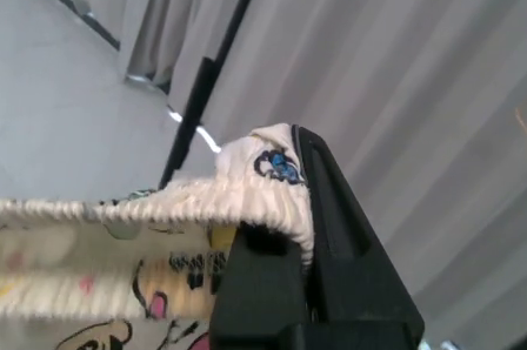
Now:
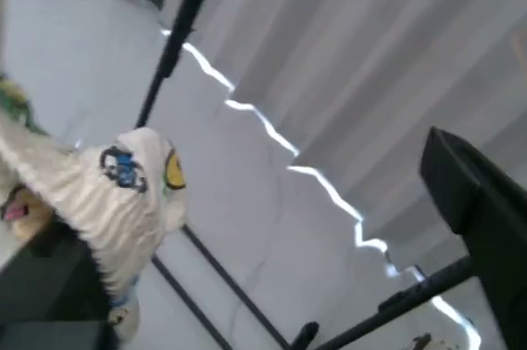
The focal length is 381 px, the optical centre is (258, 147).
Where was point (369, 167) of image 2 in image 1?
[385, 239]
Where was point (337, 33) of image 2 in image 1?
[338, 109]
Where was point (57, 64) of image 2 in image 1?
[68, 155]
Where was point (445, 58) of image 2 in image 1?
[448, 128]
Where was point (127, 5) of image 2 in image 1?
[136, 92]
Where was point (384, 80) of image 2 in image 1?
[389, 152]
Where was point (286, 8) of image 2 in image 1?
[288, 88]
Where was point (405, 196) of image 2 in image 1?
[425, 269]
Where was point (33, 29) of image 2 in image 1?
[46, 123]
